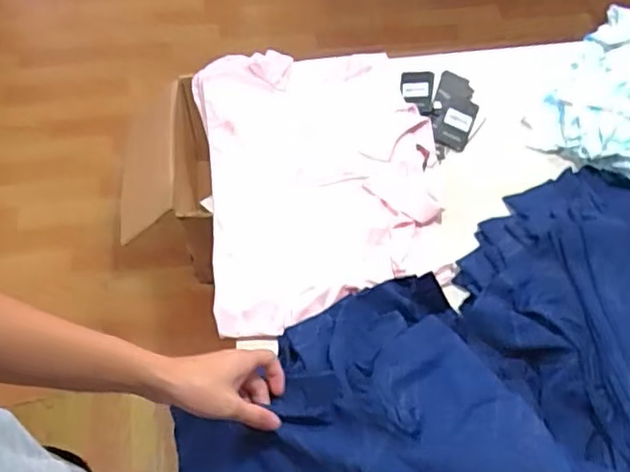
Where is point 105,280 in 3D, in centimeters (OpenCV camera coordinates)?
(-56.8, 12.3, 168.3)

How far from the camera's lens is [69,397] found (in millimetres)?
1423

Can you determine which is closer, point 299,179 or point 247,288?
point 247,288

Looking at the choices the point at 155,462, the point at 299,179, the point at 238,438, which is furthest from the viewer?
the point at 155,462

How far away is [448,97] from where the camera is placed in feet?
3.25

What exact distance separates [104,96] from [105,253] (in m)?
0.53

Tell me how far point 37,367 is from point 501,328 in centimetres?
52.8

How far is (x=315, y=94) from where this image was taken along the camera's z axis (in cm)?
98.0

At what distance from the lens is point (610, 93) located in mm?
919

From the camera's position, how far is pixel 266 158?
916 millimetres

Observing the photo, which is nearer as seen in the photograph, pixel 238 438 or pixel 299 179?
pixel 238 438

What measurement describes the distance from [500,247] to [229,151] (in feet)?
1.35

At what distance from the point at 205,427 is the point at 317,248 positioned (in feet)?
0.93

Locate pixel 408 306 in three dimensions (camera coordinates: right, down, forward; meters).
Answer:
(0.113, 0.088, 0.762)

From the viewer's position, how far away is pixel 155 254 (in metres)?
1.65

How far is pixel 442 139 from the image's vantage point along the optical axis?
95.5 cm

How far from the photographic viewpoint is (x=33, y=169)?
1.84m

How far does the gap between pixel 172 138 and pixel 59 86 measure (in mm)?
451

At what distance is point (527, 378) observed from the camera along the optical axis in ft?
2.47

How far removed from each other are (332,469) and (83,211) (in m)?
1.35

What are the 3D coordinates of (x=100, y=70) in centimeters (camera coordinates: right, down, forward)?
(-66.5, -50.8, 193.6)

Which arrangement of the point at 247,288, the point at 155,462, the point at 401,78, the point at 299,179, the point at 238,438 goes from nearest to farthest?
the point at 238,438, the point at 247,288, the point at 299,179, the point at 401,78, the point at 155,462

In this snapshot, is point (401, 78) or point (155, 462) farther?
point (155, 462)
